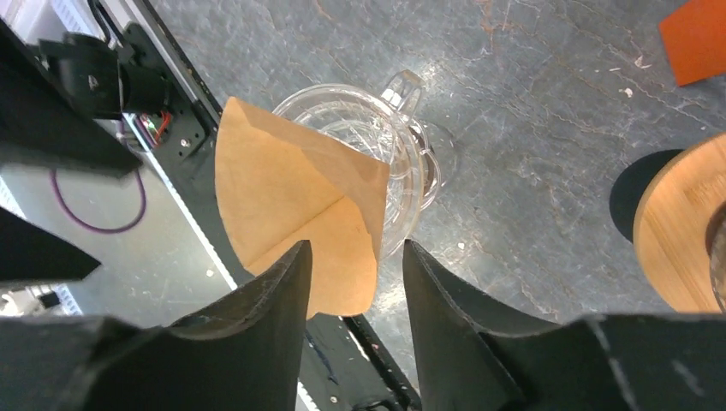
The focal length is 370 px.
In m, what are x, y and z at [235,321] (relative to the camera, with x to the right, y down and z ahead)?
(-0.025, 0.023, 0.073)

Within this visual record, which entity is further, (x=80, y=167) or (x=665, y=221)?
(x=665, y=221)

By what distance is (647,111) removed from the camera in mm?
315

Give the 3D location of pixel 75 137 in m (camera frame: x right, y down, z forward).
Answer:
(-0.106, -0.026, 0.136)

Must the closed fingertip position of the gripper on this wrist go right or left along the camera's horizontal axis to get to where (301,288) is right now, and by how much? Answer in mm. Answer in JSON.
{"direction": "left", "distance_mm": 18}

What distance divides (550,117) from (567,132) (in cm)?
2.0

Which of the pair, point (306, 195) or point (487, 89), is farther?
point (487, 89)

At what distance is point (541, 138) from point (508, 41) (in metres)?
0.10

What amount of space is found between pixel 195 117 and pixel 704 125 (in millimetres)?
538

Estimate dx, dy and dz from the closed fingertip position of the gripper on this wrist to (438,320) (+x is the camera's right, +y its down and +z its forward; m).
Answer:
(0.020, 0.009, -0.063)

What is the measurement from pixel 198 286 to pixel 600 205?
1.715 ft

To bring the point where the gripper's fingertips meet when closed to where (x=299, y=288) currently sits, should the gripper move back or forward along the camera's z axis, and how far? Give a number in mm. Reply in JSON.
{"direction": "back", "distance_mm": 29}

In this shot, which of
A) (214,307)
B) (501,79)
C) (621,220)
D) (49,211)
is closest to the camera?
(214,307)

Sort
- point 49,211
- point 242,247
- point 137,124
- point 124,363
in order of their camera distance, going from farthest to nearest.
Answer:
1. point 49,211
2. point 137,124
3. point 242,247
4. point 124,363

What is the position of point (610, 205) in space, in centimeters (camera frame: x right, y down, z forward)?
(22.7, -0.1, 33.3)

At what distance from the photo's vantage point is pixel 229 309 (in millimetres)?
82

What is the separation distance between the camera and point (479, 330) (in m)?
0.06

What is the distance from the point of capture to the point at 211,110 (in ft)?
1.60

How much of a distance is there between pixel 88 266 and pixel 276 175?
0.10m

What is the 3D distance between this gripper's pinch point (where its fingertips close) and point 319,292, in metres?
0.05

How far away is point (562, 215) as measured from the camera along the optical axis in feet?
1.16

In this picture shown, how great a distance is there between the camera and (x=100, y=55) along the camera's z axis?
0.40 m

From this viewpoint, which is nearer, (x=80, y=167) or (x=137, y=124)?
(x=80, y=167)

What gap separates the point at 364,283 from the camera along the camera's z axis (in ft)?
0.58

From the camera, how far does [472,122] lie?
14.58 inches

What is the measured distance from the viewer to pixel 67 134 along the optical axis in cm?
13.4

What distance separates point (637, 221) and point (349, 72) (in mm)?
306
